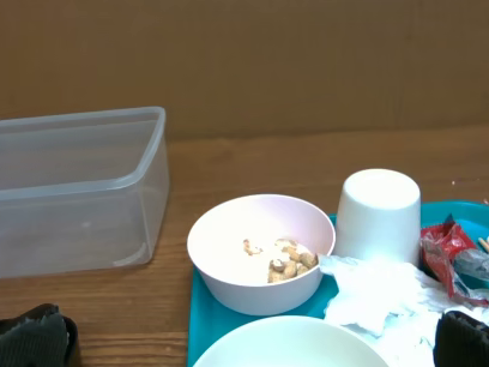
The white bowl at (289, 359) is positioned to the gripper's right.
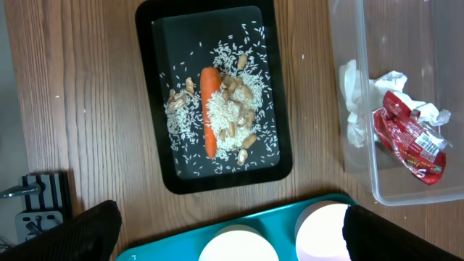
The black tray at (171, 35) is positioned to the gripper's left.
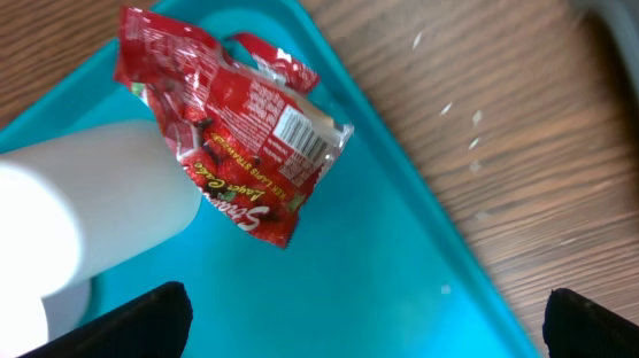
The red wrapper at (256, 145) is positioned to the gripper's left.
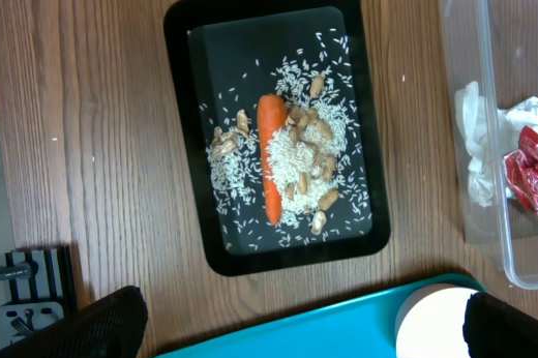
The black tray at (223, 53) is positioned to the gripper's left.
